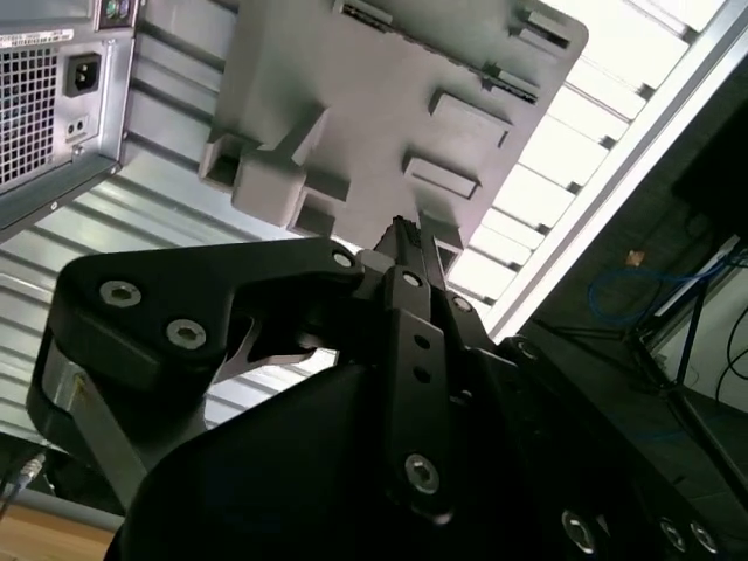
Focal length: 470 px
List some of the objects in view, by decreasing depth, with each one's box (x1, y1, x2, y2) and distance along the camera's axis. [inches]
blue cable: [588, 254, 739, 325], 40.9 in
metal computer case: [0, 0, 139, 241], 10.7 in

